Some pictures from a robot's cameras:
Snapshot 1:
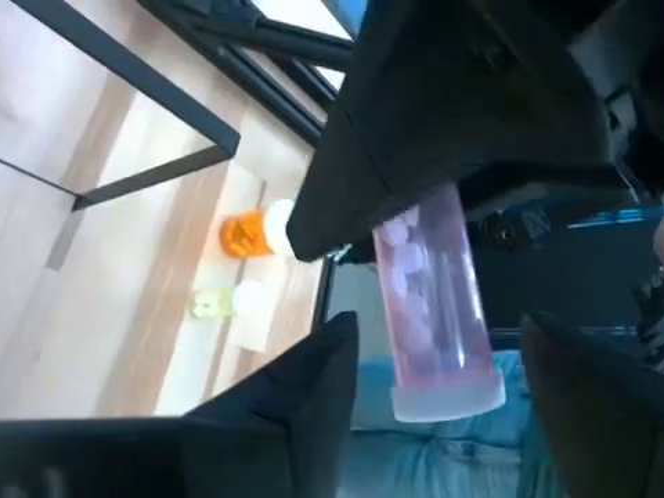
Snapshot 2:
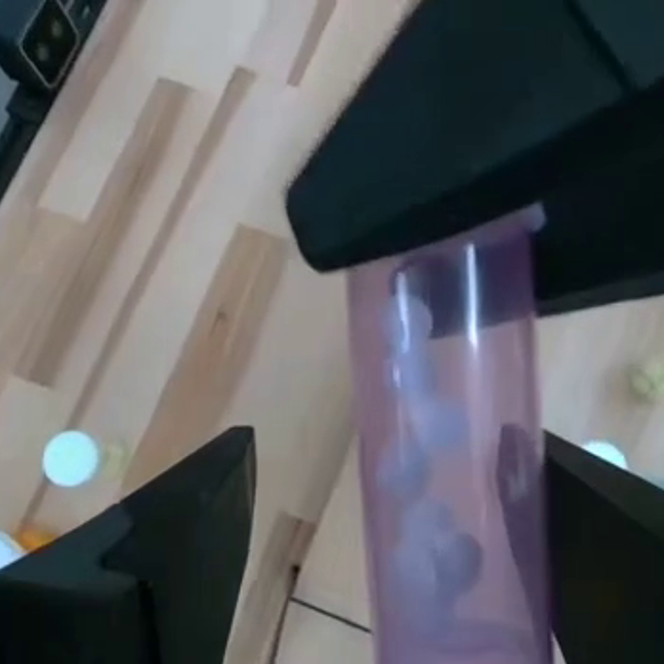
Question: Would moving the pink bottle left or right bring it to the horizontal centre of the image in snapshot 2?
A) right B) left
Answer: B)

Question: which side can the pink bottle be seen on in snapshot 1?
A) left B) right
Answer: B)

